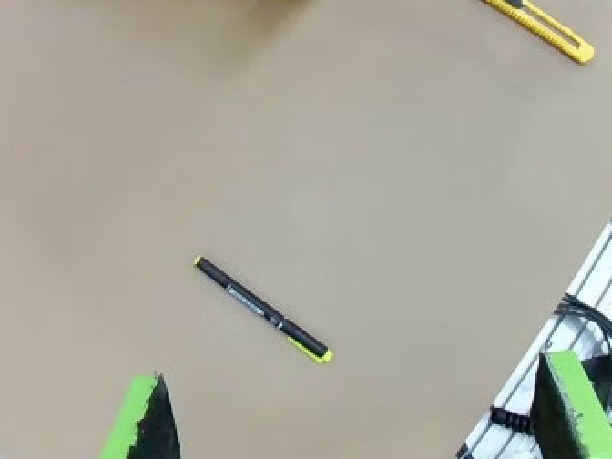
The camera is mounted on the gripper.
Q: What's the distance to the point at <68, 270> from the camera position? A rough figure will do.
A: approximately 0.52 m
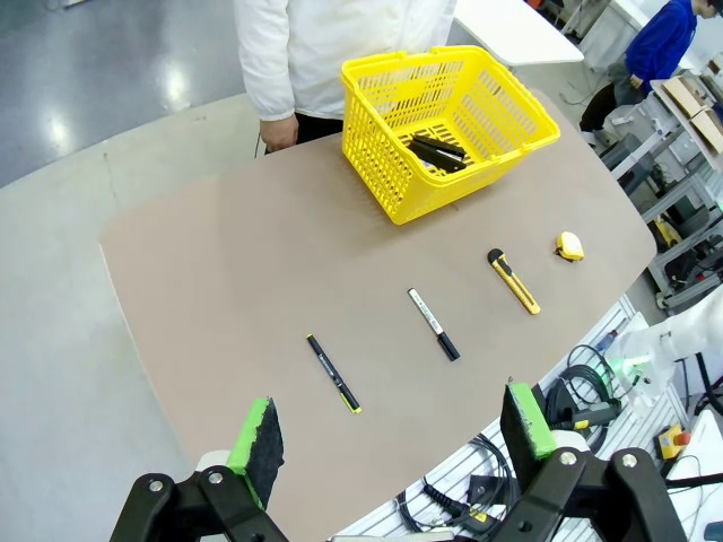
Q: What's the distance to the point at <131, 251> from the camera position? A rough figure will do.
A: approximately 0.58 m
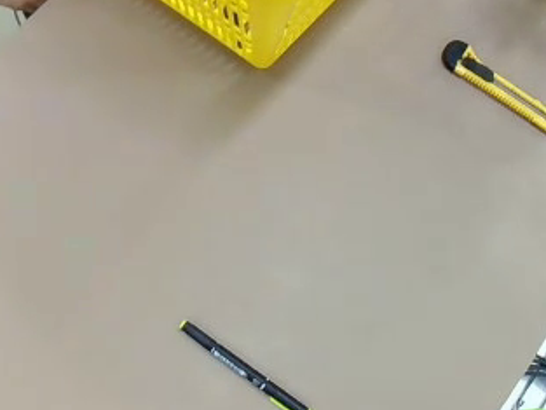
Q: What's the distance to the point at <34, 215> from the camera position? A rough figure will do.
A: approximately 0.54 m
